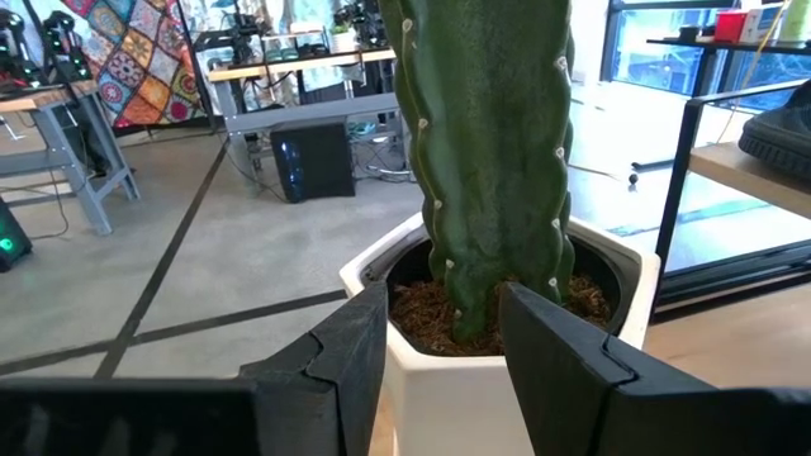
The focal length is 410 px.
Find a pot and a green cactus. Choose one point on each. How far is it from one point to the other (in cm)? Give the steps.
Pot: pixel (454, 403), depth: about 13.9 cm
Green cactus: pixel (483, 50), depth: about 13.2 cm
Gap across the image: about 11.8 cm
Depth gap = 13.9 - 13.2 = 0.7 cm
Distance = sqrt(gap across the image^2 + depth gap^2) = sqrt(11.8^2 + 0.7^2) = 11.8 cm
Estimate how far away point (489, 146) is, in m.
0.143
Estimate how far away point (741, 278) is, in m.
0.338
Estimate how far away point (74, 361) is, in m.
1.523
